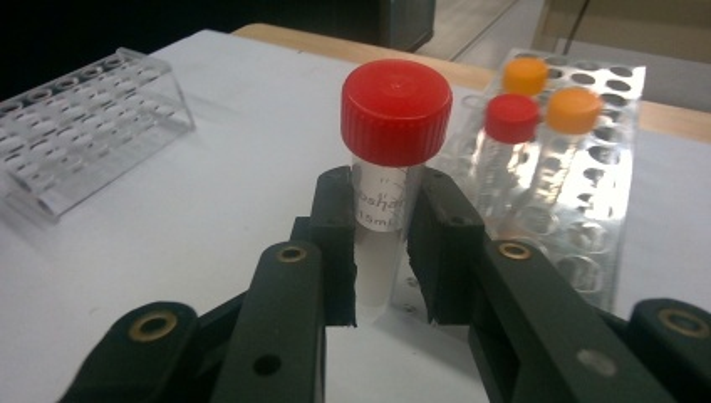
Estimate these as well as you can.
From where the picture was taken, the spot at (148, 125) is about three hundred forty-seven millimetres away.
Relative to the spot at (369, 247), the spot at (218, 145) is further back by two hundred seventy-four millimetres.
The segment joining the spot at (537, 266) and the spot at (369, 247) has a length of thirty-eight millimetres.
